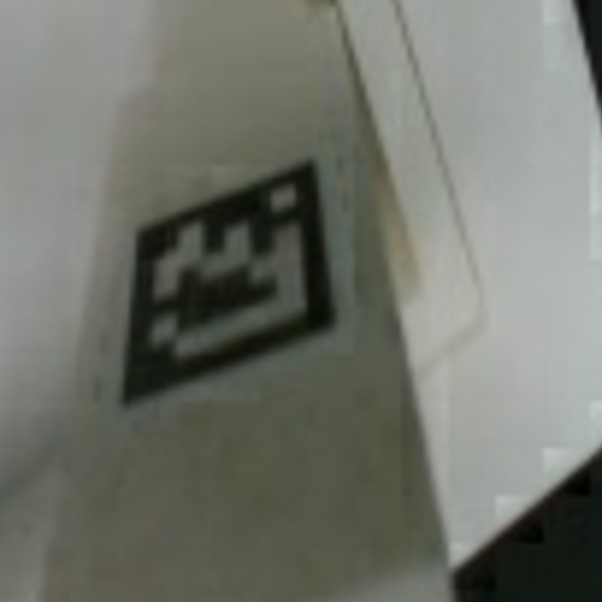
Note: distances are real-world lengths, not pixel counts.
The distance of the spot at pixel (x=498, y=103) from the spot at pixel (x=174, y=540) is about 7.2 cm.
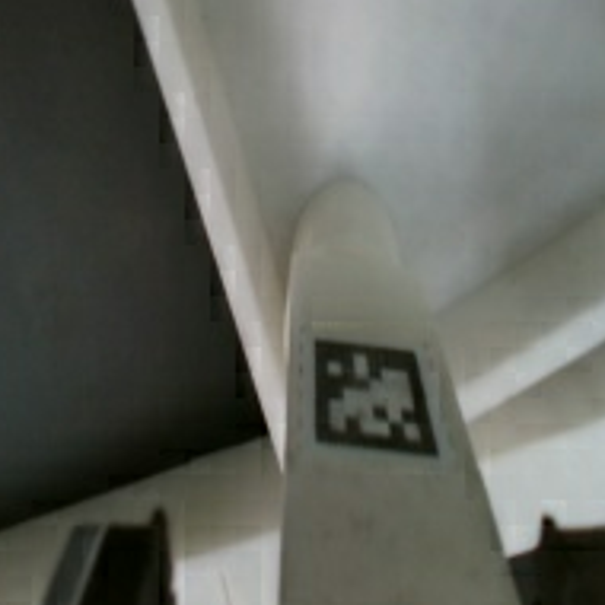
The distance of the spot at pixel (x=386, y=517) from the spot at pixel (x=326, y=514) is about 0.9 cm.
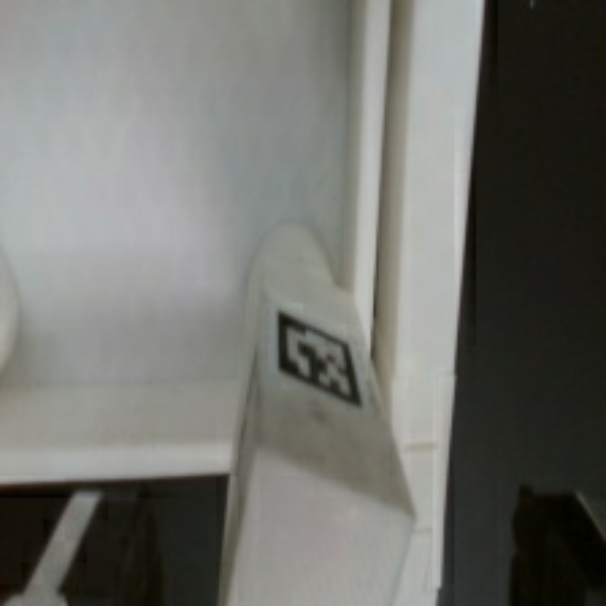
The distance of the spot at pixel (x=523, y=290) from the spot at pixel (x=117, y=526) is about 15.7 cm.
